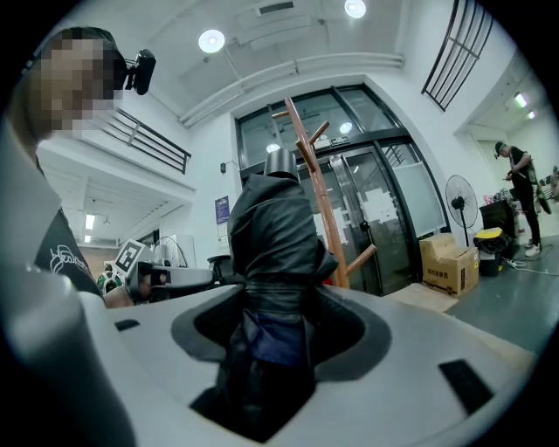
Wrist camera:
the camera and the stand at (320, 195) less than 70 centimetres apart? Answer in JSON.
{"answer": true}

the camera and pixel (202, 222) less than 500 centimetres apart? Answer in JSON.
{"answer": true}

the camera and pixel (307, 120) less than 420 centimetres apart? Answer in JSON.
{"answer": true}

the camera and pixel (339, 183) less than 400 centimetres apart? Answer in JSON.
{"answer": true}

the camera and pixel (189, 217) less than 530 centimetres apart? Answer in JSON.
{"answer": true}

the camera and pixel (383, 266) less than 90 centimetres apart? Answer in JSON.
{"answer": false}

